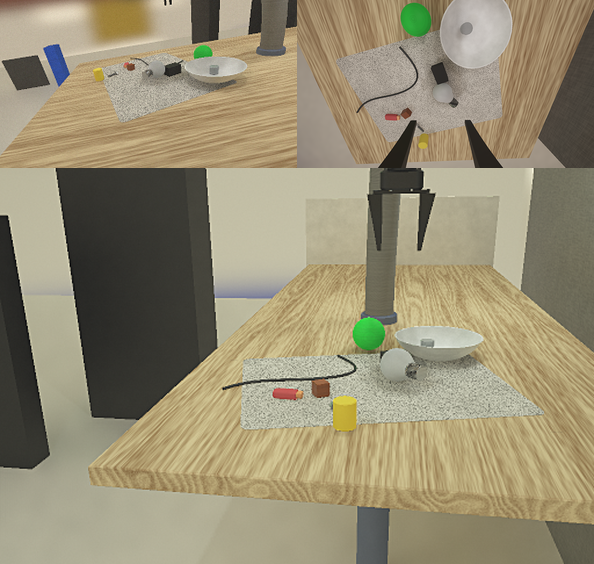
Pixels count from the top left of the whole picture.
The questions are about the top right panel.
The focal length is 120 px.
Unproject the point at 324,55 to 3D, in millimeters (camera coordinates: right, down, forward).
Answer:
(-330, -77, 314)

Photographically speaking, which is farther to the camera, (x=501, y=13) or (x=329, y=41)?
(x=329, y=41)

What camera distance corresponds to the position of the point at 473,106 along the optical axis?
39.6 centimetres

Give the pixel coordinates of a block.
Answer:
[439,73]

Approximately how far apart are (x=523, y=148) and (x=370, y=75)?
65.2cm

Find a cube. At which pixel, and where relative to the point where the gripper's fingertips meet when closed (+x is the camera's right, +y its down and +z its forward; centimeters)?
(406, 113), offset (-12.0, 4.8, 22.6)

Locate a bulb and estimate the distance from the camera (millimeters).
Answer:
(445, 94), 311 millimeters

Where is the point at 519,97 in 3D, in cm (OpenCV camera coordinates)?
(24.9, 4.7, 39.0)

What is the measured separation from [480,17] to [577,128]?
567mm

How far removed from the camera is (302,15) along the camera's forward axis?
276mm

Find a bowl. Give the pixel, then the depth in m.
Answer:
[482, 35], 0.303 m

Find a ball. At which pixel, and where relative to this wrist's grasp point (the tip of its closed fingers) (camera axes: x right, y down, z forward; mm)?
(415, 19), offset (-53, -175, 84)

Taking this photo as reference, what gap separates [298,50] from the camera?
1007 millimetres

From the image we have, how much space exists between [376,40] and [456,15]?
0.21 m

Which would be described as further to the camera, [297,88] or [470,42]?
[297,88]

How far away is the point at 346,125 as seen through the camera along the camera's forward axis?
411 millimetres

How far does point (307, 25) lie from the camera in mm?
285

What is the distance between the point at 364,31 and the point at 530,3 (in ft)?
1.38

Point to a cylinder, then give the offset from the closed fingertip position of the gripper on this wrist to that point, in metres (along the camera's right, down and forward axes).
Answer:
[466, 28], offset (0.055, -0.179, 0.128)

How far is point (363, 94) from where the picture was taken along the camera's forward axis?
364 millimetres

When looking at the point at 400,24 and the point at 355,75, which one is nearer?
the point at 400,24

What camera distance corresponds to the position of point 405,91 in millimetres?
358

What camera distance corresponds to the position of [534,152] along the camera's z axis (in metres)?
1.66
